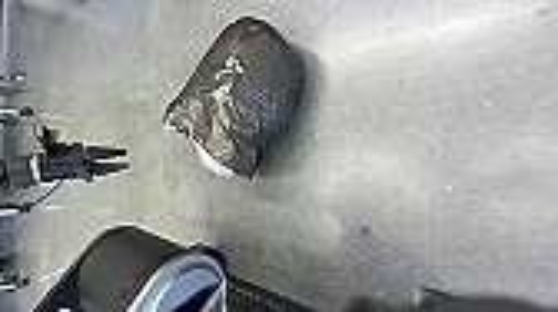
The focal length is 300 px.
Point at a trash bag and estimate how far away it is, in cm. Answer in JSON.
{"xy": [250, 101], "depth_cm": 61.0}
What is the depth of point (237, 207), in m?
0.834
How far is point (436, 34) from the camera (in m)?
0.559
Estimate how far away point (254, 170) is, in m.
0.688
